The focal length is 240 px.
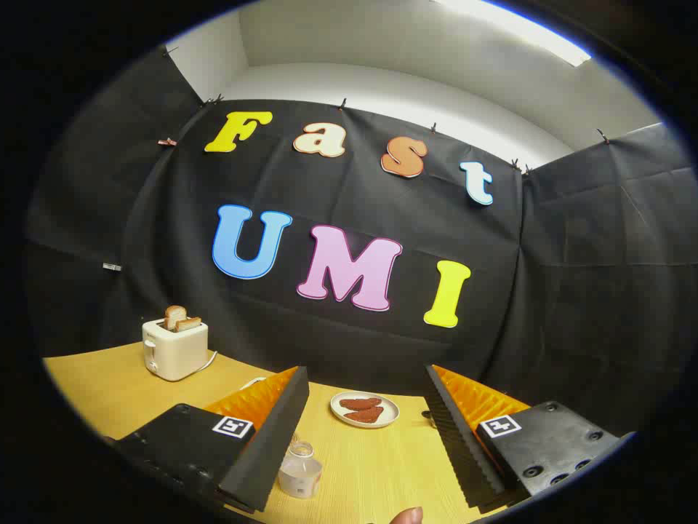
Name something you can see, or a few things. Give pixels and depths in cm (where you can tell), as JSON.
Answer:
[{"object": "bench", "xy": [110, 386]}, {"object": "cream toaster", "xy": [174, 349]}, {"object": "white plate", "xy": [365, 409], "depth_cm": 52.7}, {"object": "small clear bottle", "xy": [299, 471]}]

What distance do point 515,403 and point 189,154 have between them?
4.806 feet

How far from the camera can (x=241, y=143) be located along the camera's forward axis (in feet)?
3.06

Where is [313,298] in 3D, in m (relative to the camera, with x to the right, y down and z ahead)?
(-0.129, 0.148, 0.833)

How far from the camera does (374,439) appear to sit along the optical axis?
391 millimetres

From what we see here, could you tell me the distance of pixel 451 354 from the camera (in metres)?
0.81

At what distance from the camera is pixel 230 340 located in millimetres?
802

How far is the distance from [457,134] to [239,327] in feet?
5.03

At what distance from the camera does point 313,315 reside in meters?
0.82

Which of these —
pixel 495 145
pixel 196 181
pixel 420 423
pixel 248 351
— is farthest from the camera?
pixel 495 145

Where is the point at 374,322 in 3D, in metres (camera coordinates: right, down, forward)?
(0.090, 0.249, 0.824)

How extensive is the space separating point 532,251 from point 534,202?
302 mm

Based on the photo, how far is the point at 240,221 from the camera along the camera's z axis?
0.87 metres

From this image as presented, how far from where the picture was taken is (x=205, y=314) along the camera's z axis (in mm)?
814

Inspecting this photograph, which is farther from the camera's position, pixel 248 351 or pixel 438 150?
pixel 438 150

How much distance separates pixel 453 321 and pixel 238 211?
99.0cm

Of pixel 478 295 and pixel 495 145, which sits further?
pixel 495 145

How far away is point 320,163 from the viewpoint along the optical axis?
3.031 ft
